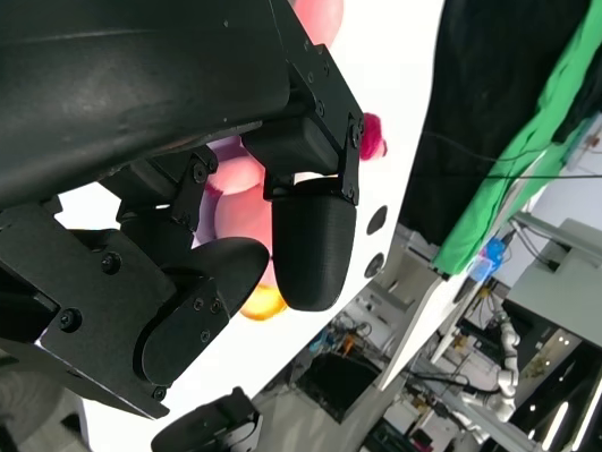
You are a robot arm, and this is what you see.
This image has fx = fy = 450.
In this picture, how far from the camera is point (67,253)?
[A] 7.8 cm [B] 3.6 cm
A
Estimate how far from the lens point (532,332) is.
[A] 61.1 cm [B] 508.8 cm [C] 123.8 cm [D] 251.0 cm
D
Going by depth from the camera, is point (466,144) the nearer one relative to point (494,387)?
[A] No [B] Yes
B
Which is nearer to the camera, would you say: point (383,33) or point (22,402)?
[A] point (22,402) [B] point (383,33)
B
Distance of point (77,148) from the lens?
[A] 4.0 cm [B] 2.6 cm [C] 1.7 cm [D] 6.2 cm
D
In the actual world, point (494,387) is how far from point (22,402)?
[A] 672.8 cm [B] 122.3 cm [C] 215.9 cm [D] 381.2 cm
C
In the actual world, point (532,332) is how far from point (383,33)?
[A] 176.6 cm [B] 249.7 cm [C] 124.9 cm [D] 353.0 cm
B
